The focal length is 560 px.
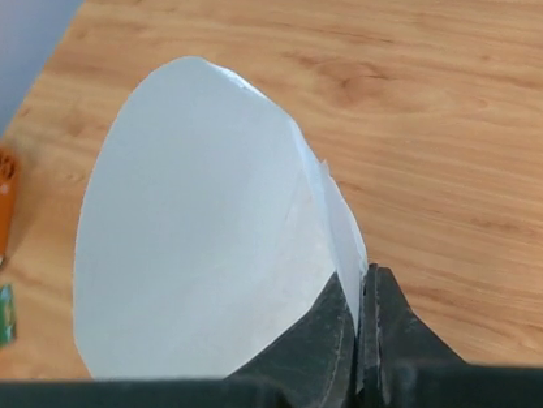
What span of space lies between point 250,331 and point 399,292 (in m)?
0.051

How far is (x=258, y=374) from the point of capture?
0.078 m

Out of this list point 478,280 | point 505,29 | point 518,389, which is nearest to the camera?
point 518,389

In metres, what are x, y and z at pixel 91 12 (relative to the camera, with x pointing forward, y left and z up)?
(0.786, 0.233, 0.254)

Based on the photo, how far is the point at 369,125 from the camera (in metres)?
0.547

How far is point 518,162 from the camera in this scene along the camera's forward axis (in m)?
0.470

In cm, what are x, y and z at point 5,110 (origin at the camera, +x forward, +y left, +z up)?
(81.1, 34.9, 12.5)

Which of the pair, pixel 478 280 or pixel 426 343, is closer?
pixel 426 343

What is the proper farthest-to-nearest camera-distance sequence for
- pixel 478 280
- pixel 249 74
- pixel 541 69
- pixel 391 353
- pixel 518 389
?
pixel 249 74 → pixel 541 69 → pixel 478 280 → pixel 391 353 → pixel 518 389

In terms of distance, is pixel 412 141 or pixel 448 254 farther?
pixel 412 141

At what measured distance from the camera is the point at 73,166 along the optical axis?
0.687 m

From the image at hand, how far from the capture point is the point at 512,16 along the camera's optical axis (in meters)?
0.528

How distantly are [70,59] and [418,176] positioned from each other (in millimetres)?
494

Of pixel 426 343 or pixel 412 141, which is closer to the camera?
pixel 426 343

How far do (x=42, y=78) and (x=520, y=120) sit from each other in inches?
23.52

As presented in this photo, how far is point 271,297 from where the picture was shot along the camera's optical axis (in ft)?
0.493

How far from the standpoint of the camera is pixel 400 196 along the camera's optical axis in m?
0.505

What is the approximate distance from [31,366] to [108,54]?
1.242 ft

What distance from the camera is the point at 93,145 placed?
0.688 m

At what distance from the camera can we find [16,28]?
2.601ft

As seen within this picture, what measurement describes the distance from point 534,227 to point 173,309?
15.19 inches

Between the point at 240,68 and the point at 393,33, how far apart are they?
17.7cm

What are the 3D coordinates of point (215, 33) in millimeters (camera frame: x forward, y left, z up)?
(680, 63, 202)
